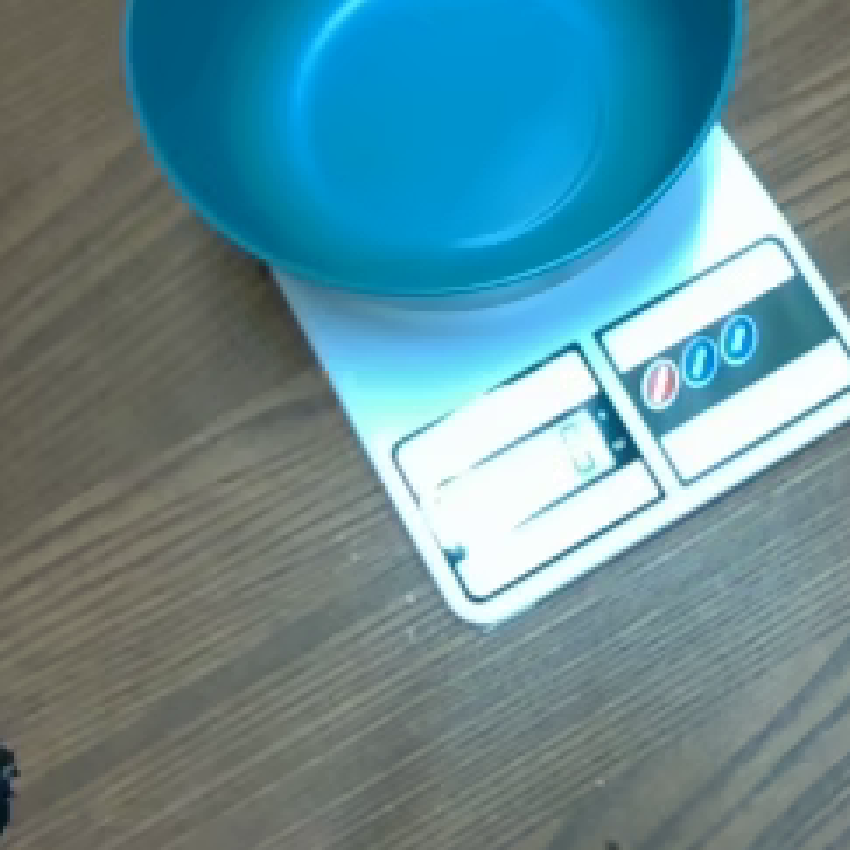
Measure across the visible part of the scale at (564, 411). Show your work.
Physical size ≈ 15.2 cm
Edges: (369, 461), (791, 233)
Size in pixels = sqrt((791 - 369)^2 + (461 - 233)^2) = 480 px
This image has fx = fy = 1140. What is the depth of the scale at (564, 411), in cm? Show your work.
Depth = focal length * physical size / size in pixels = 1140 * 15.2 / 480 = 36.1 cm
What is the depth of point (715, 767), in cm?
33.7
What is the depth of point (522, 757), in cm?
34.0
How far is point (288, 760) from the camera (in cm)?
34.3
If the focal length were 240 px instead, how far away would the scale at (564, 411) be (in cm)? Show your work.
Depth = focal length * physical size / size in pixels = 240 * 15.2 / 480 = 7.6 cm
